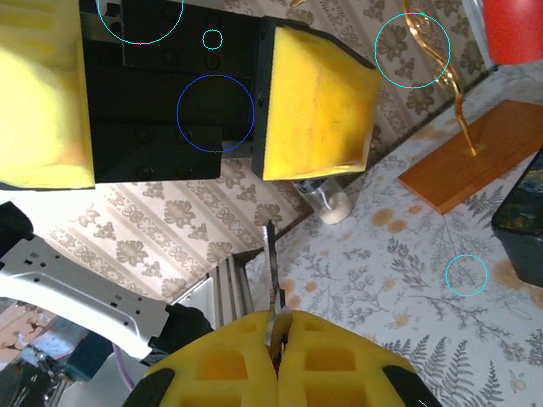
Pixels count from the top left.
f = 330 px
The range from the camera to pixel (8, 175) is 6 centimeters.
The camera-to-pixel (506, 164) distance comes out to 45 centimeters.
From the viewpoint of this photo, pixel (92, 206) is 68 centimeters away.
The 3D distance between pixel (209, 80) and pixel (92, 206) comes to 64 centimeters.
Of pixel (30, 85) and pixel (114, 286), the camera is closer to pixel (30, 85).
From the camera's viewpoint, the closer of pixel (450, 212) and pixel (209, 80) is pixel (209, 80).
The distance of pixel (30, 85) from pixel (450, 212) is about 50 centimeters.
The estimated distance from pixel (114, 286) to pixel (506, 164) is 54 centimeters.
